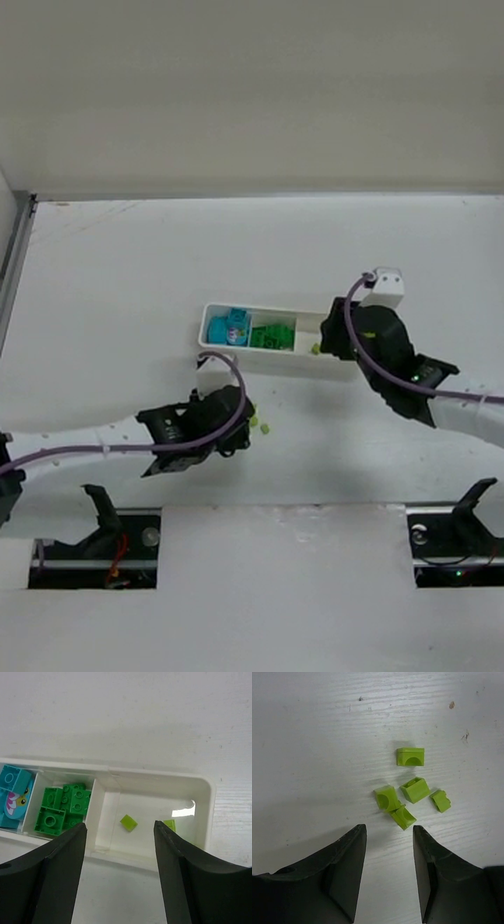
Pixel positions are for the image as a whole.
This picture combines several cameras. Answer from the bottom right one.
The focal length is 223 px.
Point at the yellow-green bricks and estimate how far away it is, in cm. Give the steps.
Pixel: (414, 789)
Edges: (409, 780), (421, 799)
Apparent size = √((421 − 409)² + (799 − 780)²) = 22 px
Physical size ≈ 1.7 cm
Distance from the camera = focal length × physical size ÷ apparent size = 223 × 1.7 ÷ 22 = 17.2 cm
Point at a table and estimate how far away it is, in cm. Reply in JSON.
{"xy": [286, 740], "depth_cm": 14.5}
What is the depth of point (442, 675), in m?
0.165
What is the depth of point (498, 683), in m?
0.178
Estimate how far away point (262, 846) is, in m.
0.153
